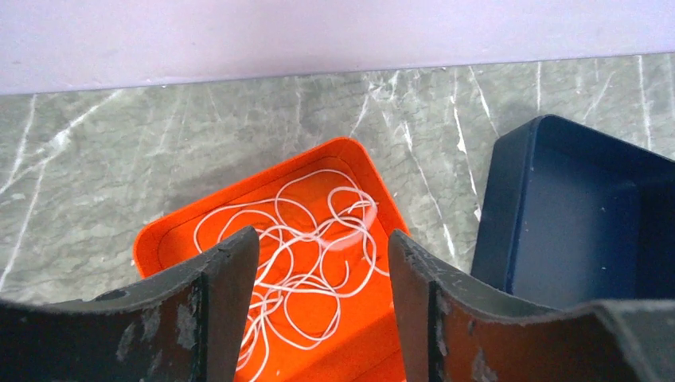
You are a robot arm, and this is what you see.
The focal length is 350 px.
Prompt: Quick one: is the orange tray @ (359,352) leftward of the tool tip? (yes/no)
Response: No.

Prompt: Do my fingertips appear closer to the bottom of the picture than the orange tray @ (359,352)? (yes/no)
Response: No.

